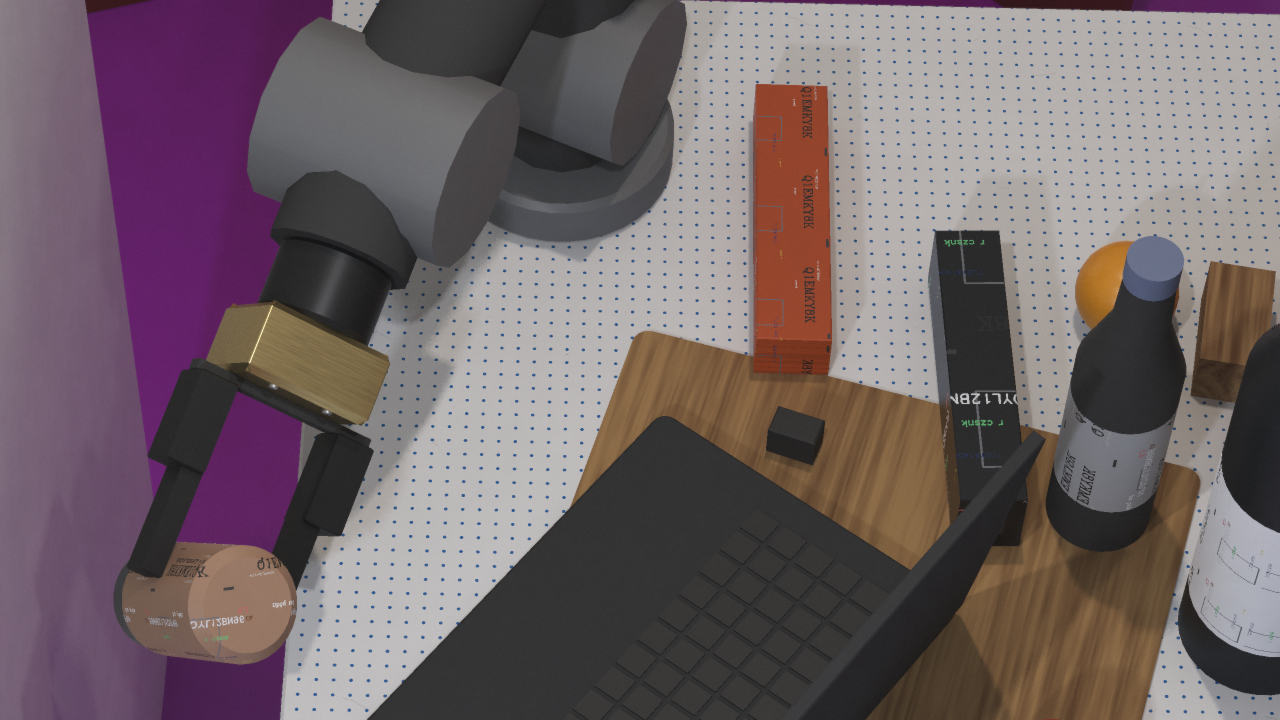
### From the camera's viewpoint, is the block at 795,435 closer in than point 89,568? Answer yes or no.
Yes.

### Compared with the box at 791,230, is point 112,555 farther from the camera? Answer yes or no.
Yes.

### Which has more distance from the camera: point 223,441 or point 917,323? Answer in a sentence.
Point 223,441 is the farther one.

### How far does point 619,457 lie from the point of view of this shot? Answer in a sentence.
Point 619,457 sits about 2.09 meters away.

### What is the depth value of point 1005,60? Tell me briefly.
About 2.29 meters from the camera.

